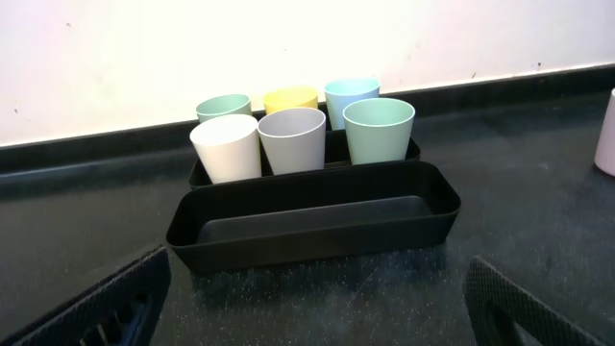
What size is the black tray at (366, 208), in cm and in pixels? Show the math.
True span: about 26.5 cm
Opposite edges: (167, 232), (458, 198)
Apparent span = sqrt((458 - 167)^2 + (232 - 198)^2) = 293 px
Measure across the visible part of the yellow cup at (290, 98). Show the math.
True span: about 7.3 cm
Opposite edges: (264, 102), (317, 96)
Apparent span = sqrt((317 - 264)^2 + (102 - 96)^2) = 53 px
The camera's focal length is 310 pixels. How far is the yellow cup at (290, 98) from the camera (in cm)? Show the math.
Depth = focal length * true span / apparent span = 310 * 7.3 / 53 = 42.7 cm
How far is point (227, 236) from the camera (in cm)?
32.8
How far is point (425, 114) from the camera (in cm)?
49.9
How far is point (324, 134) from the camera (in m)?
0.337
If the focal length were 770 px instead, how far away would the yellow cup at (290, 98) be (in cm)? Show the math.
Depth = focal length * true span / apparent span = 770 * 7.3 / 53 = 106.1 cm
